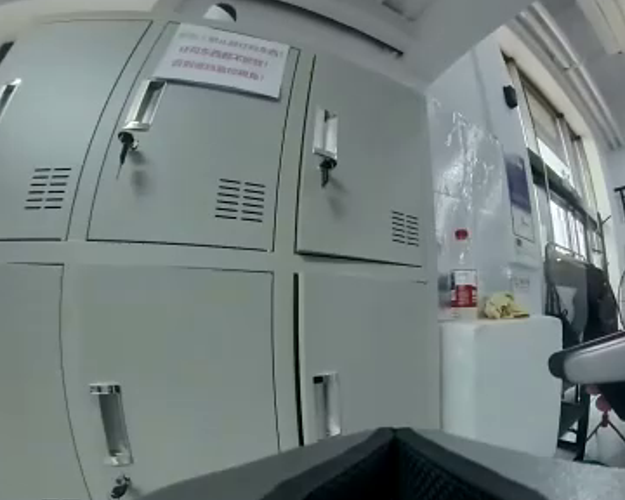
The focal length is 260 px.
What's nearer the camera in this picture, pixel (x=252, y=250) or pixel (x=532, y=113)?
A) pixel (x=532, y=113)
B) pixel (x=252, y=250)
B
Range to pixel (x=367, y=271)?
A) 258 mm
B) 440 mm
B
Okay, pixel (x=578, y=247) versus pixel (x=471, y=412): which one's closer to the camera?
A) pixel (x=578, y=247)
B) pixel (x=471, y=412)
B
Would you say pixel (x=342, y=80) lies more than 350 mm from where the camera is?
A) Yes
B) No
A
